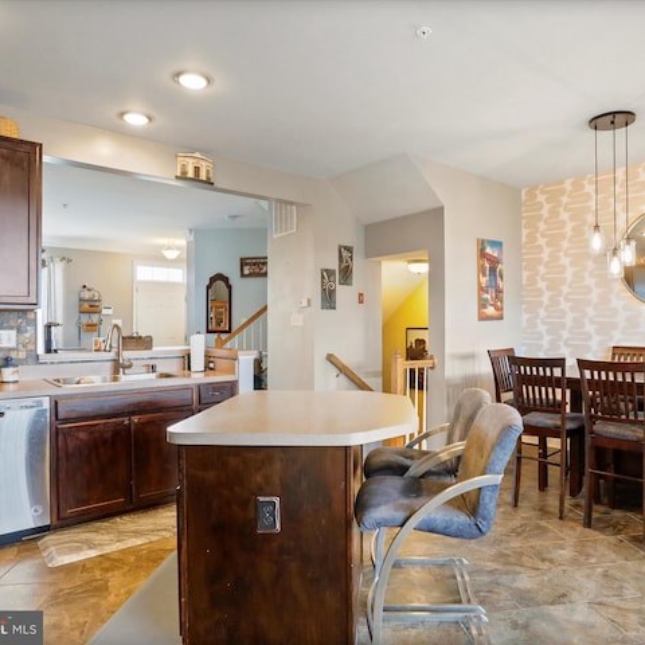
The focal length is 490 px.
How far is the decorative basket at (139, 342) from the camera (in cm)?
453.5
